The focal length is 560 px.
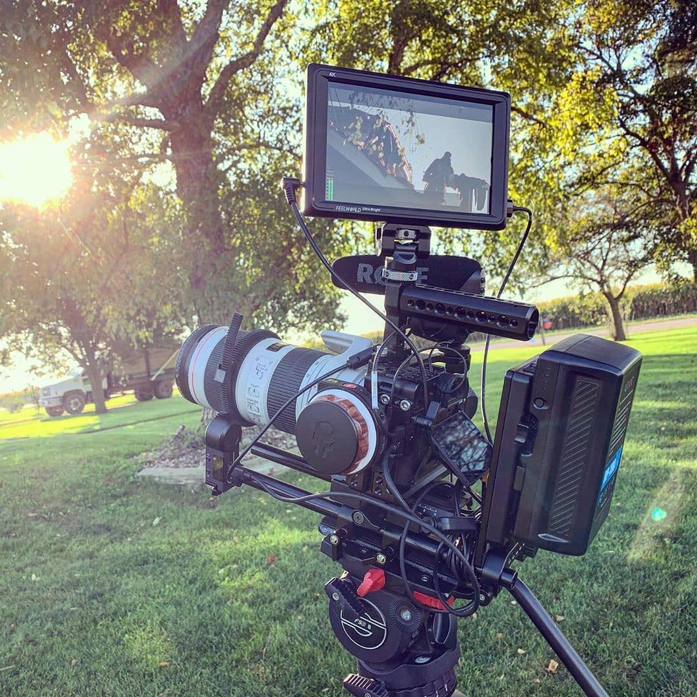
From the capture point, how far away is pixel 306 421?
1.43 meters

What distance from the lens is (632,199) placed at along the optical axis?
13.3 metres

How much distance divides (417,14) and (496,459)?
5.63 metres

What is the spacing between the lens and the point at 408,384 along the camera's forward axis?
147 cm

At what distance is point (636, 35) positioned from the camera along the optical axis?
372 inches

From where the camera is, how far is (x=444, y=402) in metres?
1.53

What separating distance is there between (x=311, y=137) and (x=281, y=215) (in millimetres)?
4824

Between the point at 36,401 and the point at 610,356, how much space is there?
22.6 meters

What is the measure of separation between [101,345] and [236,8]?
14.3 m

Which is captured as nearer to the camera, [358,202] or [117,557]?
[358,202]

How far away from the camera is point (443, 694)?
5.60ft

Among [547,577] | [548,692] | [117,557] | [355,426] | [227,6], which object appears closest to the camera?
[355,426]

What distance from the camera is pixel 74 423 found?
1708cm

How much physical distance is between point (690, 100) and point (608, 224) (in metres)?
5.40

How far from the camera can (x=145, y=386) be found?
22188 mm

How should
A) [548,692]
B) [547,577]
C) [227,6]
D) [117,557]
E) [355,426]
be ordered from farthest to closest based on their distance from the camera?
[227,6], [117,557], [547,577], [548,692], [355,426]

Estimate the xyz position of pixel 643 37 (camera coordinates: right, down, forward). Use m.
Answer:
(5.01, -5.27, 9.48)

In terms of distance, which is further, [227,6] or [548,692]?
[227,6]

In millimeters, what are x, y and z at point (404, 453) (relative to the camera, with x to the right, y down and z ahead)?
(159, 295, 1570)

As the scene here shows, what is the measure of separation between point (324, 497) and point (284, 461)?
250 millimetres

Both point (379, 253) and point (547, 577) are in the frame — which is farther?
point (547, 577)

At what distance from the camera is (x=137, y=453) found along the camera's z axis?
708cm

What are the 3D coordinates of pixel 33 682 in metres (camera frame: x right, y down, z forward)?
(-1.52, 1.62, 2.70)
